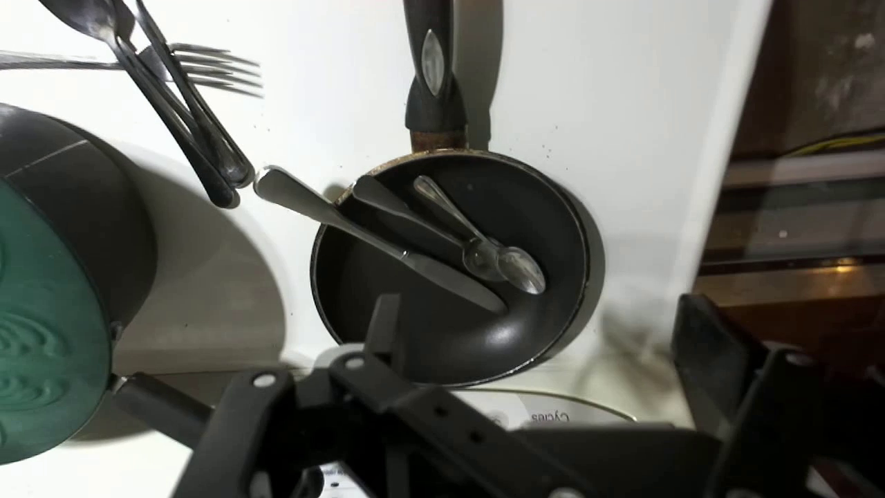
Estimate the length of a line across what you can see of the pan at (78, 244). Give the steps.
Physical size ≈ 18.5 cm
Opposite edges: (78, 133), (78, 429)
Apparent size = 429 - 133 = 296 px
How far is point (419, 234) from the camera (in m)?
0.39
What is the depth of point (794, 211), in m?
1.35
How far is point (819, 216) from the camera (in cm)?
136.4
